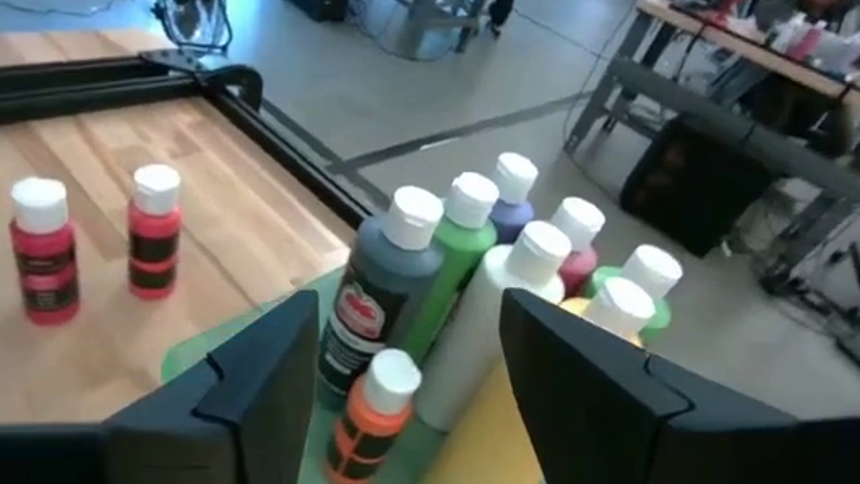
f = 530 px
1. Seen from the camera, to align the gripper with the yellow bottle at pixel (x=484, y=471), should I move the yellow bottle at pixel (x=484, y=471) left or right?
left
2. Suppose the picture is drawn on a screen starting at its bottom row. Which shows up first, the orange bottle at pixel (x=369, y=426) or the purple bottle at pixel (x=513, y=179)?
the orange bottle
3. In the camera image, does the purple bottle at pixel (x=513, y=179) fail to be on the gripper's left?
yes
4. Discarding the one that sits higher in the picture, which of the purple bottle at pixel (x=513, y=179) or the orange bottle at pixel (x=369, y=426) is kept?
the orange bottle
